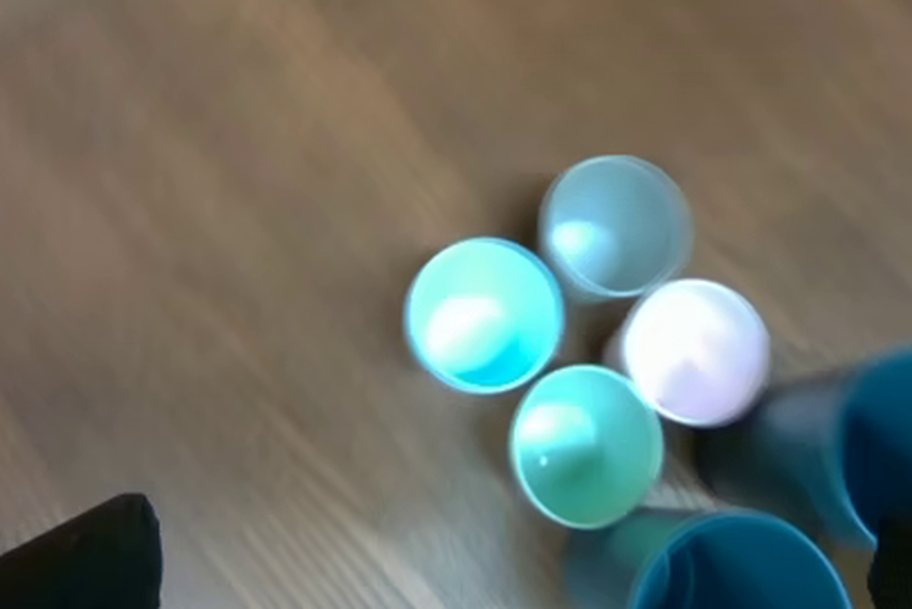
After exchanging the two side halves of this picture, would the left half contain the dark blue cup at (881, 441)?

yes

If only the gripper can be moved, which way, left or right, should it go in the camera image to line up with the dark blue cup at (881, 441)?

right

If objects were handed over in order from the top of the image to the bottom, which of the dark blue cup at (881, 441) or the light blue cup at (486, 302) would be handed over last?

the dark blue cup

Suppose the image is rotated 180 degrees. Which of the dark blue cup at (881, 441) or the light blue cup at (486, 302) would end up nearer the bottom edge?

the light blue cup

